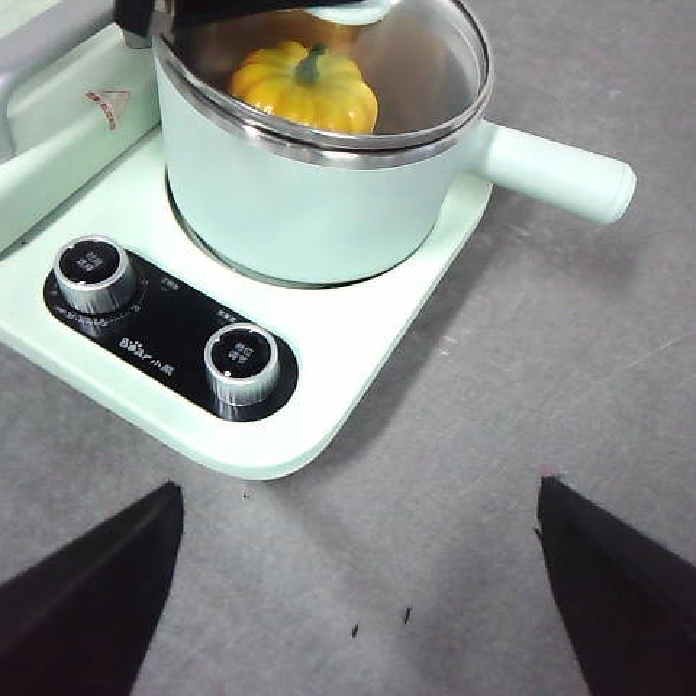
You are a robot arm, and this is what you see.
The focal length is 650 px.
[request] Is the robot's gripper left of the steamer at 318,189 in this frame? True or false?
[reply] false
[request] Would the gripper be moving away from the yellow-orange pumpkin at 303,86 if it traveled left? True or false?
[reply] false
[request] After the gripper moves 40 centimeters in its pointing direction, are the fingertips beyond the point level with the yellow-orange pumpkin at 303,86? True or false?
[reply] true
